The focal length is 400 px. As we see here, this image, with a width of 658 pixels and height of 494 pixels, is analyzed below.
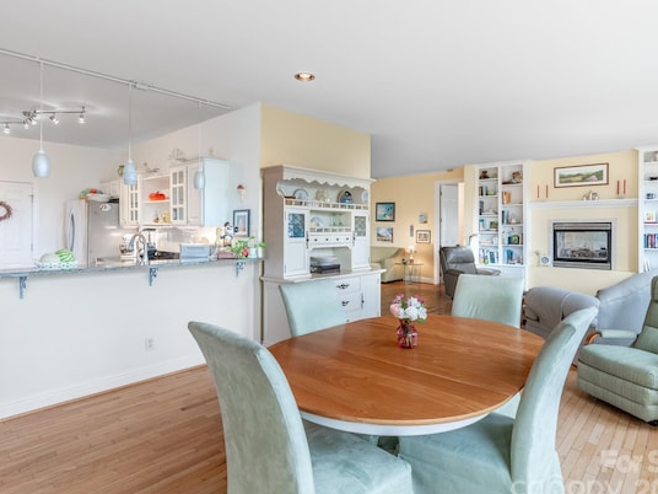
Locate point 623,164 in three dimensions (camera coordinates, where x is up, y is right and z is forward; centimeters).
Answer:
(139, 490, 645)

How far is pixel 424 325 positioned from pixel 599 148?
5663mm

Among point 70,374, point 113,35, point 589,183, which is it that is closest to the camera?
point 113,35

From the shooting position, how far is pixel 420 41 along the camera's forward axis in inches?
103

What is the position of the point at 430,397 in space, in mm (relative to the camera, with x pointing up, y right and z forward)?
(-528, 359, 1421)

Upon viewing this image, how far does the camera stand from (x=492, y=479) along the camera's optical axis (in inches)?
58.1

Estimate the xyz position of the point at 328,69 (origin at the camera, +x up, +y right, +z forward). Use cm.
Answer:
(143, 0, 312)

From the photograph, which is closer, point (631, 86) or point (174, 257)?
point (631, 86)

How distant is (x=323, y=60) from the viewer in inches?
117

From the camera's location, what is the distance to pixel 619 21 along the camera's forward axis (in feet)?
7.62

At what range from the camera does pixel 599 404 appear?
119 inches

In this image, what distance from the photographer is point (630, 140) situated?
566cm

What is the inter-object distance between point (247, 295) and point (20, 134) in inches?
166

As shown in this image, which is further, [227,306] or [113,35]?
[227,306]

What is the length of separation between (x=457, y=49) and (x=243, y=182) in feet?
8.02

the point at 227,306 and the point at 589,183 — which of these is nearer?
the point at 227,306

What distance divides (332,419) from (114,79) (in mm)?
3439

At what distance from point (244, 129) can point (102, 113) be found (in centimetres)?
173

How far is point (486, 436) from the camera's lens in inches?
64.5

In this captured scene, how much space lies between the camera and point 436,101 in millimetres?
3897

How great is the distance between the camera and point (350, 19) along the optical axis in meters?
2.35

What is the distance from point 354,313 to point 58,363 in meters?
2.71

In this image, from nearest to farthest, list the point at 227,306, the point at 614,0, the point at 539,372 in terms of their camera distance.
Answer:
the point at 539,372 → the point at 614,0 → the point at 227,306
